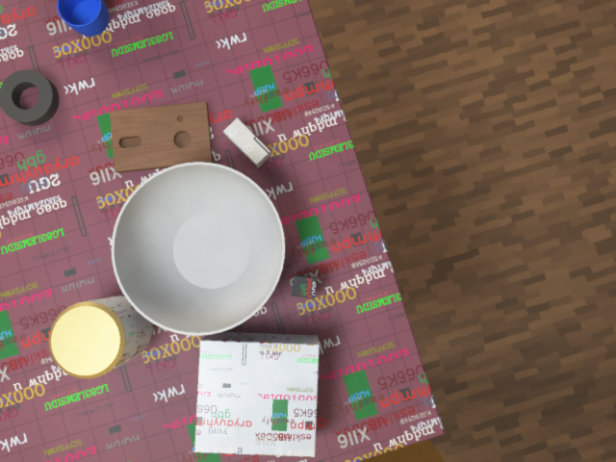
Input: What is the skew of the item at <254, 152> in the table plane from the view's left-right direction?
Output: about 45°
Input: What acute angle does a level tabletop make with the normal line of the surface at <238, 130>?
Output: about 90°
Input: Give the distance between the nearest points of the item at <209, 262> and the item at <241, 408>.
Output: about 0.006 metres
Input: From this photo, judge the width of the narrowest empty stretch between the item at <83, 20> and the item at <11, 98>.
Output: about 0.063 metres
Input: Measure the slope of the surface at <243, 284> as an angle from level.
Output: about 44°
